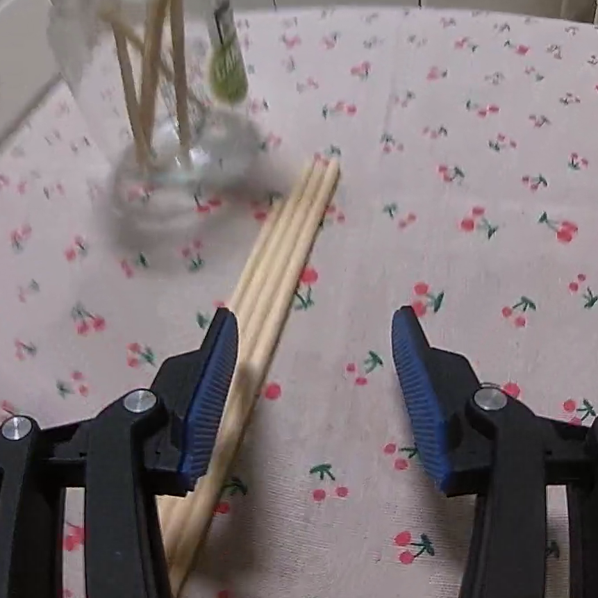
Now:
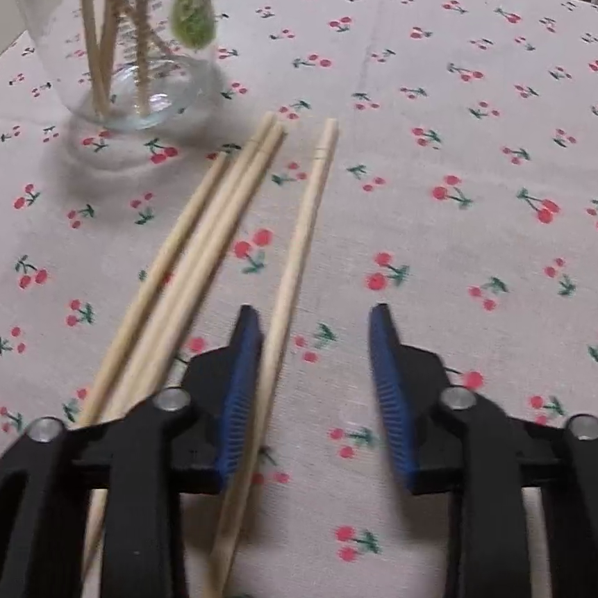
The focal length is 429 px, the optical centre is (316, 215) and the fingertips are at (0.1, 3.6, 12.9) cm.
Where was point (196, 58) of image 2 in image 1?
[232, 113]
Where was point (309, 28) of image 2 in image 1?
[332, 76]
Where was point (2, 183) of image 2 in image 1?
[50, 236]
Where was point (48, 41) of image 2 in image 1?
[88, 101]
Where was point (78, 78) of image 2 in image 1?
[118, 135]
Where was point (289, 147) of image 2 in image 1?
[326, 192]
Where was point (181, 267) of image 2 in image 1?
[240, 311]
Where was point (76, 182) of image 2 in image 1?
[125, 233]
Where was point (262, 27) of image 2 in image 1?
[288, 78]
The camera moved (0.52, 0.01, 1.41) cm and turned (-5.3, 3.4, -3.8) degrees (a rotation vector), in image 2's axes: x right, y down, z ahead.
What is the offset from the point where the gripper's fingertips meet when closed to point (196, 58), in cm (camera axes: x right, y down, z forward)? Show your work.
Match in image 1: (232, 113)
Lens distortion: too large to triangulate
Depth by eye ≈ 17.0 cm
Right of the camera ≈ -5.1 cm
Down from the camera ≈ -6.7 cm
From the fingertips = (right, down, depth) − fingertips = (-5.1, -6.7, 17.0) − (0.1, 3.6, 12.9) = (-5.2, -10.3, 4.1) cm
Between the fingers? no
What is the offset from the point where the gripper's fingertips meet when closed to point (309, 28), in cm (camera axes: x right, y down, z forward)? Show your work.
Match in image 1: (332, 76)
Lens distortion: too large to triangulate
Depth by eye ≈ 22.8 cm
Right of the camera ≈ -0.4 cm
Down from the camera ≈ -10.7 cm
From the fingertips = (right, down, depth) − fingertips = (-0.4, -10.7, 22.8) − (0.1, 3.6, 12.9) = (-0.5, -14.3, 9.9) cm
Between the fingers? no
